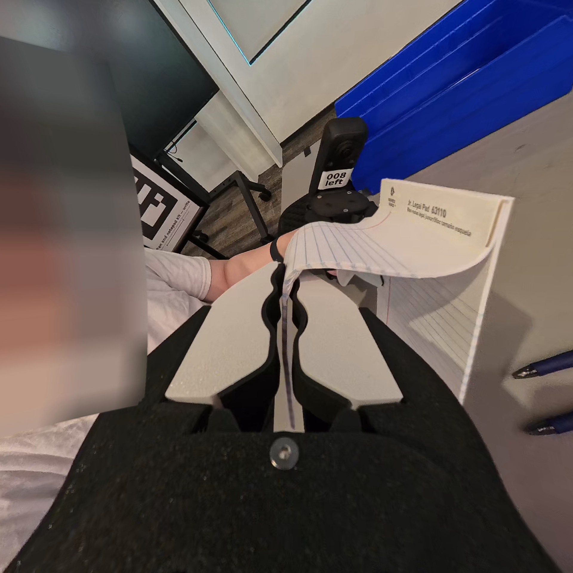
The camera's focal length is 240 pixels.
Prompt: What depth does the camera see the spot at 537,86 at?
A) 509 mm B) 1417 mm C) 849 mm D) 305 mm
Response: D)

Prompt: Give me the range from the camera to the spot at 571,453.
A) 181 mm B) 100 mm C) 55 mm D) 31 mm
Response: A)

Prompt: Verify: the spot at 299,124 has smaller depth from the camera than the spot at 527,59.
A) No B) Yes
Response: A)

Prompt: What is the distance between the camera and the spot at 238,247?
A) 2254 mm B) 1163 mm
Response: A)

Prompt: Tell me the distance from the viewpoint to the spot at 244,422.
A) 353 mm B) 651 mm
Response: A)

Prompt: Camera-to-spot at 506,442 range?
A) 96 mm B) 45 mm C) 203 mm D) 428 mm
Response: C)

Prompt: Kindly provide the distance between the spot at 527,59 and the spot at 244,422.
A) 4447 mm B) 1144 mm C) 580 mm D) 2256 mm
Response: C)

